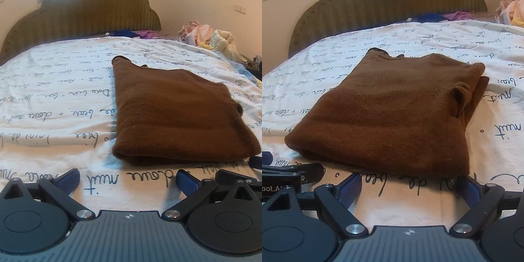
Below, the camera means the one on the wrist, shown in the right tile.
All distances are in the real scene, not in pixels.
Based on this photo, what's the distance between pixel (503, 79) and pixel (360, 42)?
roughly 52.8 centimetres
Depth estimate for the dark green headboard at (392, 1), please.
roughly 116.1 centimetres
Kindly provide the distance between pixel (341, 39) and the dark green headboard at (392, 1).
roughly 80.8 centimetres
Estimate the camera's range to pixel (499, 35).
roughly 41.8 centimetres
Can you estimate how far pixel (499, 35) is from pixel (303, 45)?
roughly 113.9 centimetres
Could you estimate how far pixel (303, 45) is from the camera?
roughly 102.7 centimetres
Which has the larger distance to the camera, pixel (503, 79) or pixel (341, 39)?
pixel (341, 39)
distance from pixel (330, 164) to pixel (390, 147)?
roughly 7.2 centimetres
